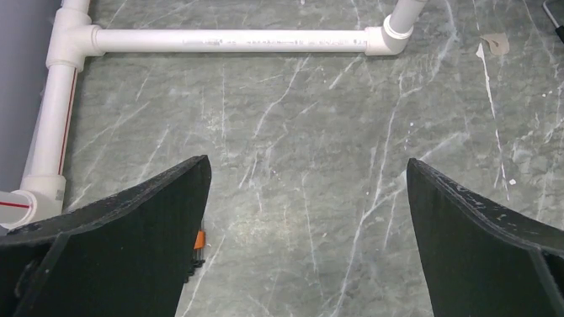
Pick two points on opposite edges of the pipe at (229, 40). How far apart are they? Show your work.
Real size ≈ 30.2 cm
Endpoints: (94, 40), (367, 40)
Apparent size = 367 − 94 = 273 px
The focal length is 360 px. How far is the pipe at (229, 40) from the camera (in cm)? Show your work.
Depth = focal length × real size / apparent size = 360 × 30.2 / 273 = 39.8 cm
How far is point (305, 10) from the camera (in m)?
0.456
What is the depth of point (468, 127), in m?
0.419
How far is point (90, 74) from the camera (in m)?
0.408
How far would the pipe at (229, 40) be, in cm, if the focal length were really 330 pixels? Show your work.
Depth = focal length × real size / apparent size = 330 × 30.2 / 273 = 36.5 cm
